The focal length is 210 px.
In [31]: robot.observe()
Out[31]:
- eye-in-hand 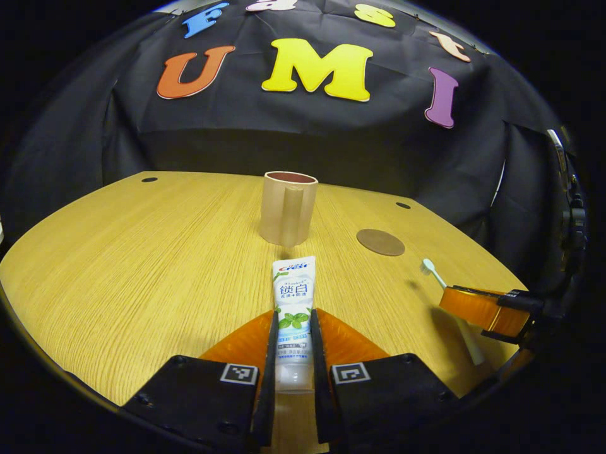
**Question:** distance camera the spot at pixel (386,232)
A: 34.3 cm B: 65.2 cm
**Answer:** A: 34.3 cm

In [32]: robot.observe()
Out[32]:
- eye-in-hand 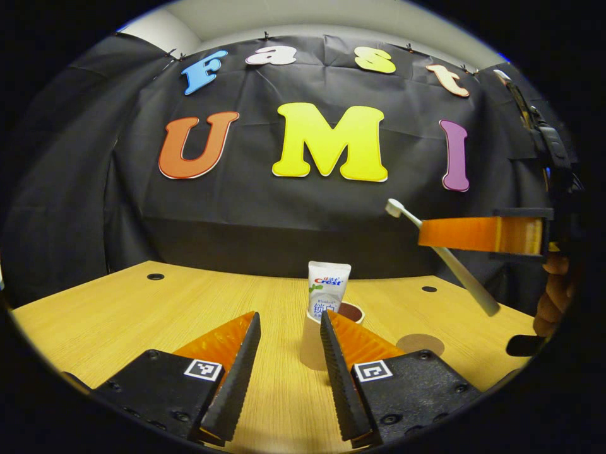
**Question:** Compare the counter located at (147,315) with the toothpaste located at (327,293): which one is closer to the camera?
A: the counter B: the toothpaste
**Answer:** B: the toothpaste

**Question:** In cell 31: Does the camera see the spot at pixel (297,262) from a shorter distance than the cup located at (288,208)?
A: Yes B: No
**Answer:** A: Yes

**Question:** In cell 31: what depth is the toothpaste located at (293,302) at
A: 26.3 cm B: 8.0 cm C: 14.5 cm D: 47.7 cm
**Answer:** C: 14.5 cm

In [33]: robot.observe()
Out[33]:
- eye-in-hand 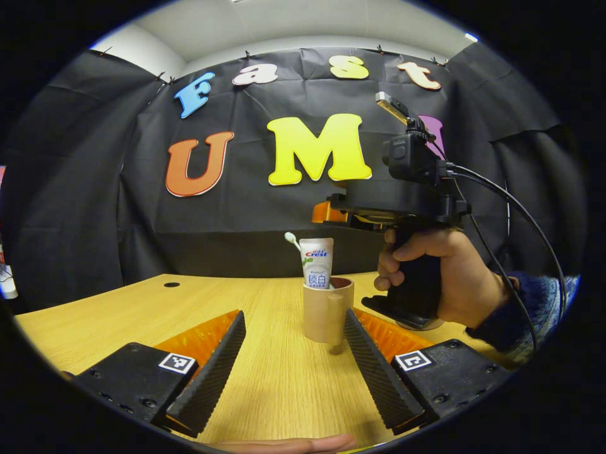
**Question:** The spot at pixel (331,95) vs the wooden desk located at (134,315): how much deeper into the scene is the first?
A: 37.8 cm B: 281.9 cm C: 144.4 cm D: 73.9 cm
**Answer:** A: 37.8 cm

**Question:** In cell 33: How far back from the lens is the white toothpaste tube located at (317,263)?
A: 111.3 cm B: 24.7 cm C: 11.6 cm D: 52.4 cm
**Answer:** B: 24.7 cm

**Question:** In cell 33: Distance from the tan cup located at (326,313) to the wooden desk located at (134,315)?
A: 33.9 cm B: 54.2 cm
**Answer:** A: 33.9 cm

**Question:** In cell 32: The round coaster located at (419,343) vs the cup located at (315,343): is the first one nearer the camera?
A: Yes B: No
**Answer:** B: No

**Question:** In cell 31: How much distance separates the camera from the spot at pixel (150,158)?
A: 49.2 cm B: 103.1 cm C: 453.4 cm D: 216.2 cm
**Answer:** A: 49.2 cm

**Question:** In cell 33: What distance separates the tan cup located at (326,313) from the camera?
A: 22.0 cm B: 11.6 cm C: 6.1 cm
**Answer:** A: 22.0 cm

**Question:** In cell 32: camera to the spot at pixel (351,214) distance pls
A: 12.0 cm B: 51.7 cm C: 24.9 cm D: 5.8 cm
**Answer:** B: 51.7 cm

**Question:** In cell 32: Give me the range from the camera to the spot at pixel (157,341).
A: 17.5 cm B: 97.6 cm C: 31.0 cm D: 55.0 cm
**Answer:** A: 17.5 cm

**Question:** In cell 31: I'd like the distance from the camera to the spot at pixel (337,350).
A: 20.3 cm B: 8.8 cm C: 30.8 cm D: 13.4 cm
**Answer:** B: 8.8 cm

